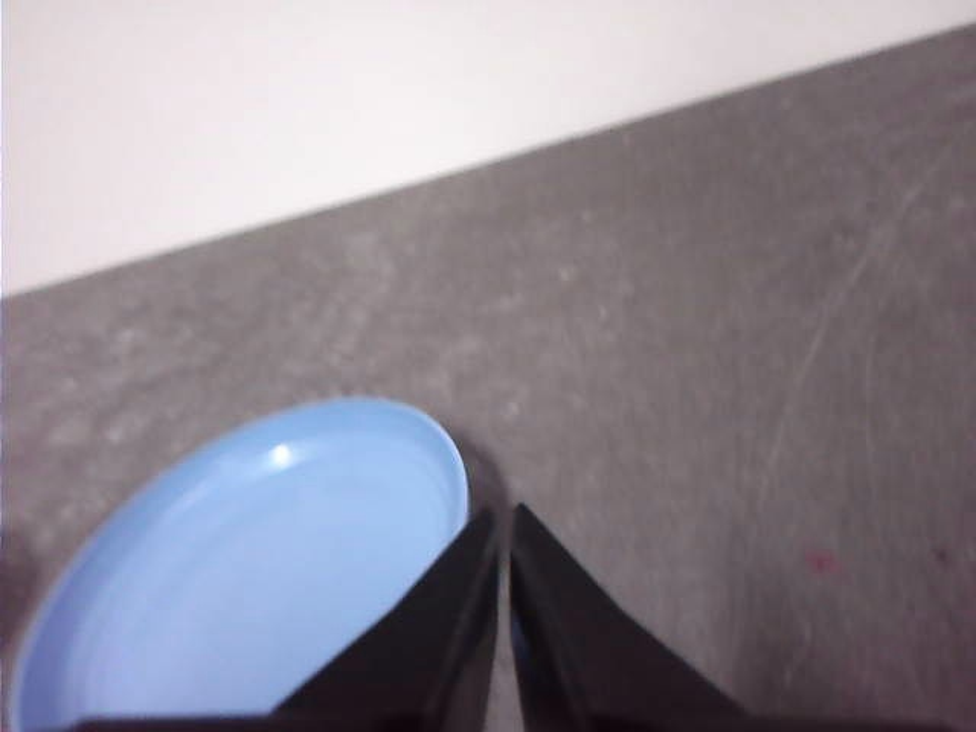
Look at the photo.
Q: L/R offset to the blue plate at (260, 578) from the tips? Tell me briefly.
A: Estimate: 11.1 cm to the left.
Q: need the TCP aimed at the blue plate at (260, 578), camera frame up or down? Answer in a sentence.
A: It's down.
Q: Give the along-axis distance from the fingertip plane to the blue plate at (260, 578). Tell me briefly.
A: 15.6 cm from the fingertips.
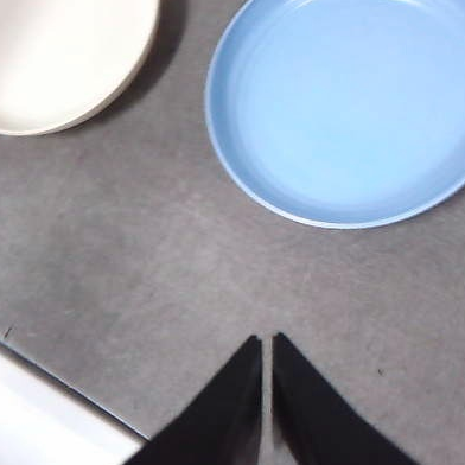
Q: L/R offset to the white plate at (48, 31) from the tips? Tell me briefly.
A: Estimate: 18.2 cm to the left.
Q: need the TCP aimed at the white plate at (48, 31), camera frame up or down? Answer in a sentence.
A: It's up.
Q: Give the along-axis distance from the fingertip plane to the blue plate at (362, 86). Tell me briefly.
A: 27.6 cm from the fingertips.
